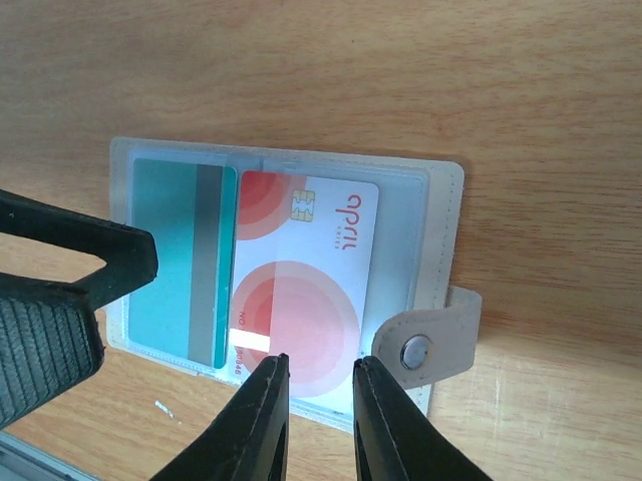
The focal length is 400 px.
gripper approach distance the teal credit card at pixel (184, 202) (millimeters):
83
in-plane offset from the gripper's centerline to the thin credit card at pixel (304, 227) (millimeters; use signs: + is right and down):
-6, -11
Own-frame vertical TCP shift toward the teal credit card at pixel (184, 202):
up
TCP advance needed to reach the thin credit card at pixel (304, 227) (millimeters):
64
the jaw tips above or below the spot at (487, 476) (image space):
above
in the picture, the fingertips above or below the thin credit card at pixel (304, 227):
below
